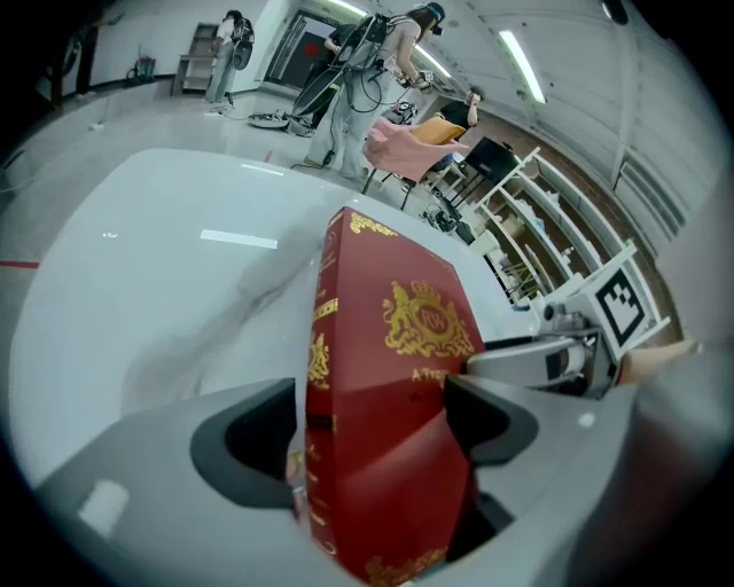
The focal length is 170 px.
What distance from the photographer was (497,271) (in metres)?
2.271

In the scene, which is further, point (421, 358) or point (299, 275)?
point (299, 275)

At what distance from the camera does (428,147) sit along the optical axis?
1076mm

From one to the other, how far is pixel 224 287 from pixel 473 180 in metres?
4.195

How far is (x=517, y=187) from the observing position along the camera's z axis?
2.303 meters

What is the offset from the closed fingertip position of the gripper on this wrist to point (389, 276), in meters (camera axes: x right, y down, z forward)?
(0.004, -0.064, 0.015)

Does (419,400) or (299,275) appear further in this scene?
(299,275)

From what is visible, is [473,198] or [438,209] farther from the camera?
[473,198]

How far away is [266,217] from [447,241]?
17.18 inches

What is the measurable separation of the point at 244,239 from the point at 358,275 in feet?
0.367

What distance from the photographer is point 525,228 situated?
220.7cm

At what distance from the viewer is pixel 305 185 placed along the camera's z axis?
0.727 ft

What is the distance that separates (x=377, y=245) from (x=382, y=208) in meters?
0.227

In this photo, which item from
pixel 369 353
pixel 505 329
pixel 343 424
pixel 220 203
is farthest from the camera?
pixel 505 329

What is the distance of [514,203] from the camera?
2027mm

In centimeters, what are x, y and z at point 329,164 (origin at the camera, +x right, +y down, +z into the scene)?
(-36.8, -109.7, 126.8)

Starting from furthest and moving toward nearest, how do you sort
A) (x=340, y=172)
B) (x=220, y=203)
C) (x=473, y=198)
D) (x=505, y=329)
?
(x=473, y=198), (x=340, y=172), (x=505, y=329), (x=220, y=203)

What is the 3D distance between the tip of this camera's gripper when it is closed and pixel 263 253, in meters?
0.136

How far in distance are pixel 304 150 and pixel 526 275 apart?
3208 millimetres

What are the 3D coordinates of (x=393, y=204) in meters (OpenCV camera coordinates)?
(0.212, -0.865, 1.599)

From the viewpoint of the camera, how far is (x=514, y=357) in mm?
97

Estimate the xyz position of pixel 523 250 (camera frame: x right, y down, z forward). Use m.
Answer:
(2.450, -0.673, 2.244)

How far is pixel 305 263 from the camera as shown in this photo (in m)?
0.154

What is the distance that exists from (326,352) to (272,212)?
16.3 cm

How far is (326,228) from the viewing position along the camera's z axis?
0.641 ft

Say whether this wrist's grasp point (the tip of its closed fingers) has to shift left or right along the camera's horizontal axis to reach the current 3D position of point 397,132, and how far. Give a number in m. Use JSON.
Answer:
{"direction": "right", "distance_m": 0.169}

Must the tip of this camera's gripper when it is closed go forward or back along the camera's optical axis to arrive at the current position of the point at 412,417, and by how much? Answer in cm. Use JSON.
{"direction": "back", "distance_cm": 1.9}
